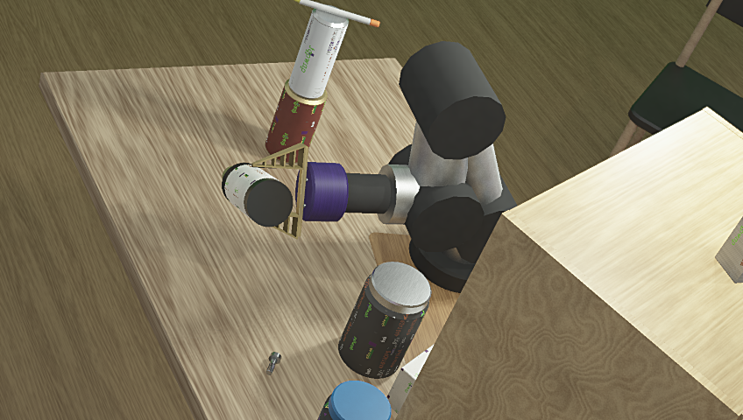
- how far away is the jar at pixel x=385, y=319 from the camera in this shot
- roughly 1.47 metres
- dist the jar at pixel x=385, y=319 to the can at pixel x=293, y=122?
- roughly 0.42 metres
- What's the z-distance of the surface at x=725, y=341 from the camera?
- roughly 1.08 metres
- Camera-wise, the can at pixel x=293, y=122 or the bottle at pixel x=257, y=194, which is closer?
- the bottle
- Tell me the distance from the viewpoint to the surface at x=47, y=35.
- roughly 3.46 metres
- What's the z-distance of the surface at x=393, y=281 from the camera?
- roughly 1.48 metres
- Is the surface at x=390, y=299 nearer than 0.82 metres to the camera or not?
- no
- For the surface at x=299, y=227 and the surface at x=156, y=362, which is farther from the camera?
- the surface at x=156, y=362
